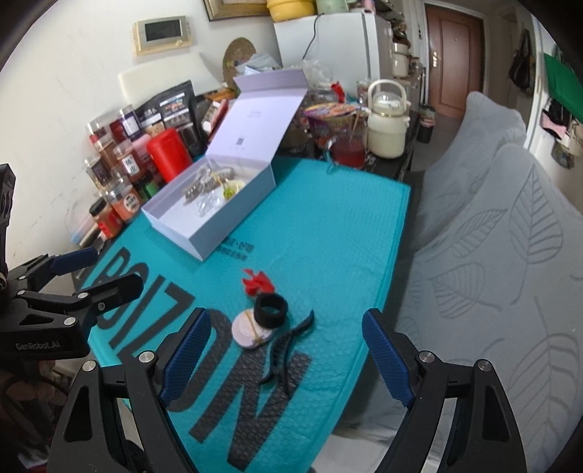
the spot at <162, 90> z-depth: 55.2 centimetres.
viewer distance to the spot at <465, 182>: 43.8 centimetres.
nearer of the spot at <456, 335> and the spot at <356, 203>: The spot at <456, 335>.
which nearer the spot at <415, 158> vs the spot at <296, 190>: The spot at <296, 190>.
